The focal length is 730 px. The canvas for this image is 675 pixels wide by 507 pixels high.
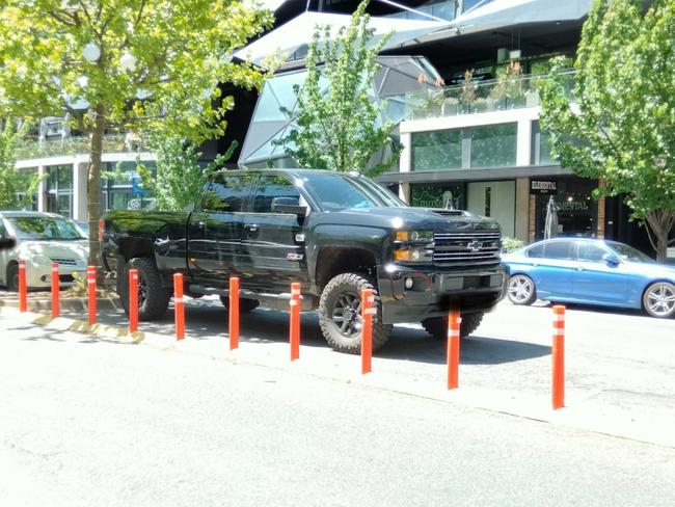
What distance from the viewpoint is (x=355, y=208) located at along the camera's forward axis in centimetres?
899

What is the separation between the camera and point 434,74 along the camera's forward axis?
30266mm

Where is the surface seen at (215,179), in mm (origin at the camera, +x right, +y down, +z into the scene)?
(-1762, -1072, 10594)

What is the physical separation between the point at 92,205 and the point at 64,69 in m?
2.47

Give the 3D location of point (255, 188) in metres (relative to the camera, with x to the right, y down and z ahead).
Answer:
(-1.09, -0.87, 9.85)

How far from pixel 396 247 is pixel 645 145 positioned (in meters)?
10.0

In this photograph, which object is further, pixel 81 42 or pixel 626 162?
pixel 626 162

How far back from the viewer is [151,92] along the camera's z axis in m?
14.9

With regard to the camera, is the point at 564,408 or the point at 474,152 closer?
the point at 564,408

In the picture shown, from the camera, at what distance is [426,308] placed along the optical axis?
7973 mm

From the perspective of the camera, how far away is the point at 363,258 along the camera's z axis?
8602 millimetres

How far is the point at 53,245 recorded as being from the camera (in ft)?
46.8

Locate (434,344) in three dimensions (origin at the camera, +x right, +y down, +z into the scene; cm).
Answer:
(126, 118, 953)

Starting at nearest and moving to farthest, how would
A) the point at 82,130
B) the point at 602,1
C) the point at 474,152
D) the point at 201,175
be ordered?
the point at 82,130 → the point at 602,1 → the point at 474,152 → the point at 201,175

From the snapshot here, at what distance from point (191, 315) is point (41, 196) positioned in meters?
38.6

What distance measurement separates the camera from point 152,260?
1099 cm

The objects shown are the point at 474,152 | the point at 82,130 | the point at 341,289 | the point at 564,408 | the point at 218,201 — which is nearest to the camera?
the point at 564,408

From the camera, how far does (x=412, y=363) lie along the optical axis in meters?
8.28

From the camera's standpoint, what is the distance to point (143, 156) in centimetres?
4172

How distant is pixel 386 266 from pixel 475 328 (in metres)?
2.27

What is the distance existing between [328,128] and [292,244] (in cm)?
1205

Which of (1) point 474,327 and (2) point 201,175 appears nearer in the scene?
(1) point 474,327

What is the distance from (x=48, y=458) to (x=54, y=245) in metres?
10.1
